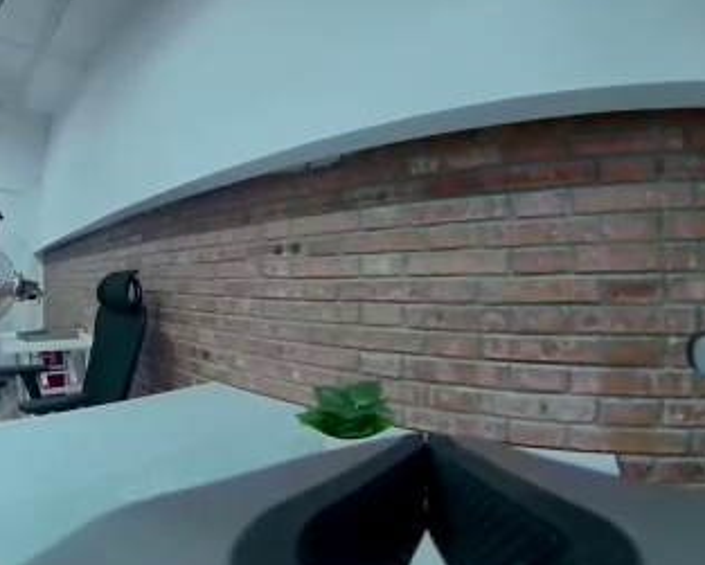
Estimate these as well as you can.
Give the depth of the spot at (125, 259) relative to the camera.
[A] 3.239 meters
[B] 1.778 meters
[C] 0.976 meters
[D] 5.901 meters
[B]
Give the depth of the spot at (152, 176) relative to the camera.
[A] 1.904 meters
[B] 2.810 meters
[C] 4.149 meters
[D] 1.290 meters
[D]
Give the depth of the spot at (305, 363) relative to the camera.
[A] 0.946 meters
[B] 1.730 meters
[A]
